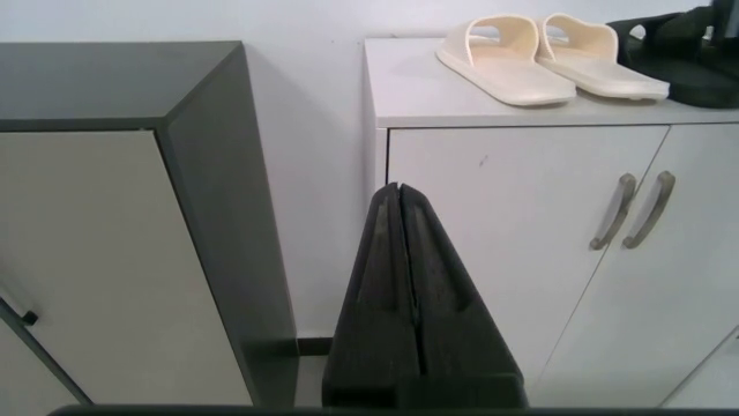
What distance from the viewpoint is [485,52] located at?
42.0 centimetres

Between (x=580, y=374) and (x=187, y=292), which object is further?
(x=580, y=374)

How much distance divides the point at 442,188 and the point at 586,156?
0.428 feet

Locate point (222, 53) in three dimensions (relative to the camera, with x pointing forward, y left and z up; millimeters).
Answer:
(467, 182, 200)

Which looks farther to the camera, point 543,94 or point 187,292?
point 187,292

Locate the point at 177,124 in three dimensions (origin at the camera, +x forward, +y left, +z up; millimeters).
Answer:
(338, 172, 81)

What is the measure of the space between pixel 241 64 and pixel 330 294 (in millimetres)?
496

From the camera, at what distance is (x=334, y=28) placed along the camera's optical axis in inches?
20.12

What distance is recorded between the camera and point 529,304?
45.5 cm

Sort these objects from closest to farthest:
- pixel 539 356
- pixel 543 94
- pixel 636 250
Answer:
pixel 543 94 → pixel 636 250 → pixel 539 356

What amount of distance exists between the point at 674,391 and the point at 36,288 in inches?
35.14

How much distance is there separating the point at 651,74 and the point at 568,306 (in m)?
0.271

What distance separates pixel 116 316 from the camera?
0.446m

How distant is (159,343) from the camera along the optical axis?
48.0 centimetres

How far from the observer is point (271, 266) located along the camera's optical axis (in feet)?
2.201

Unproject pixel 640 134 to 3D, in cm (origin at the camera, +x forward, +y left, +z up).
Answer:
(32.5, -23.7, 7.0)

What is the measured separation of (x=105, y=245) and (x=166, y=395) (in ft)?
0.958

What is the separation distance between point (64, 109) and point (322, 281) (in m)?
0.552

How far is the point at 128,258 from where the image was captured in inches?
15.57

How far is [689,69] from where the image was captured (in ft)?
1.164

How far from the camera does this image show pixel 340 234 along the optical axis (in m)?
0.719

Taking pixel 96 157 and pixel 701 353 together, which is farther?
pixel 701 353

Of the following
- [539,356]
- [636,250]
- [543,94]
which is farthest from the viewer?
[539,356]
